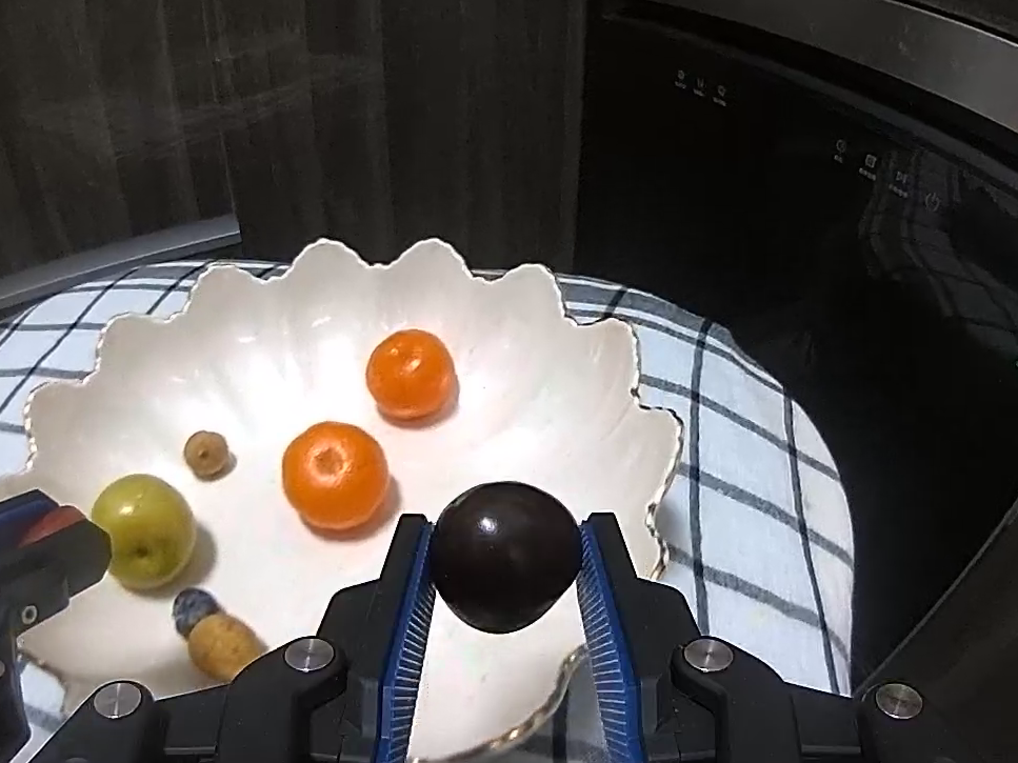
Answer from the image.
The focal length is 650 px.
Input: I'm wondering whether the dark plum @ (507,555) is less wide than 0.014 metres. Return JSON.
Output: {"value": false}
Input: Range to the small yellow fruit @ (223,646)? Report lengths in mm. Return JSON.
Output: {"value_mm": 203}
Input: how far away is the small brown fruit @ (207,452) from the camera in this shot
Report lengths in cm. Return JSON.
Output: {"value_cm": 28.6}
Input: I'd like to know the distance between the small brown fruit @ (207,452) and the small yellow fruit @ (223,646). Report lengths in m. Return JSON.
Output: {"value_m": 0.110}
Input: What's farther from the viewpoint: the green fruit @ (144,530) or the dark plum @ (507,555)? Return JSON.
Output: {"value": "green fruit"}
